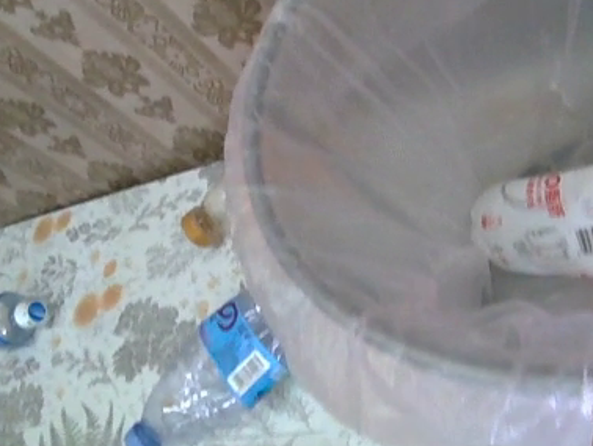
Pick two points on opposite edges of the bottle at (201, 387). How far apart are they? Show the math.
Real size ≈ 7.3 cm
Opposite edges: (177, 359), (232, 421)
Size in pixels = sqrt((232 - 177)^2 + (421 - 359)^2) = 83 px
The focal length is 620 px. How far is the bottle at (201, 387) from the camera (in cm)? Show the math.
Depth = focal length * real size / size in pixels = 620 * 7.3 / 83 = 54.5 cm
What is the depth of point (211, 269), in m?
0.635
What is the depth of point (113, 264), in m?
0.725
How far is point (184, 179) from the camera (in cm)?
72.2
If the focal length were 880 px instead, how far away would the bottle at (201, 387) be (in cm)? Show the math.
Depth = focal length * real size / size in pixels = 880 * 7.3 / 83 = 77.4 cm
